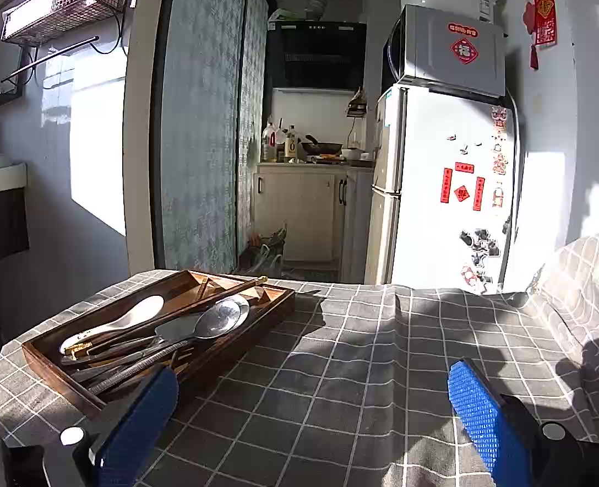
### Which one's nearer, the surface at [554, 209] or the surface at [289, 186]?
the surface at [554, 209]

### how far is the surface at [554, 209] from the surface at [500, 242] in real life
about 22.1 cm

### Checking: how far is the surface at [500, 242] from my camera right now?
about 90.1 cm

